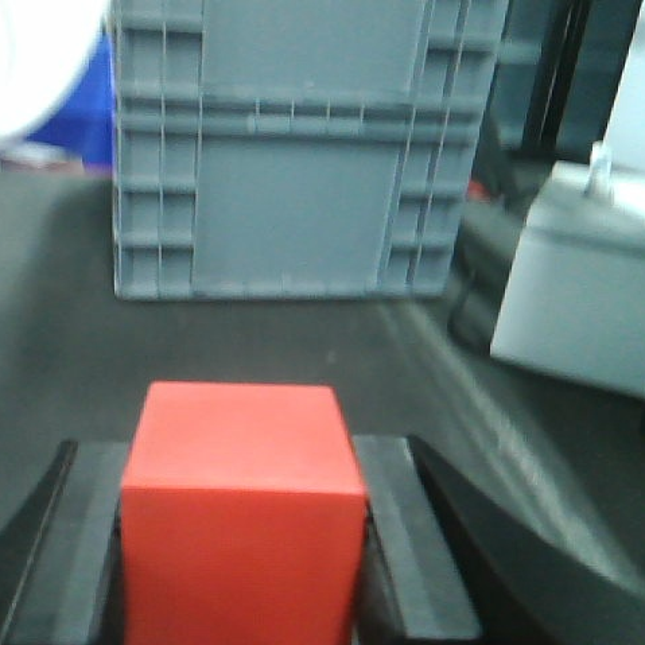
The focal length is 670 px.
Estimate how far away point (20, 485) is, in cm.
46.7
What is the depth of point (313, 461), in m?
0.094
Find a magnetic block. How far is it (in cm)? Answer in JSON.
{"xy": [245, 492], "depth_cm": 8.6}
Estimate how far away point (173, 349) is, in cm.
66.7
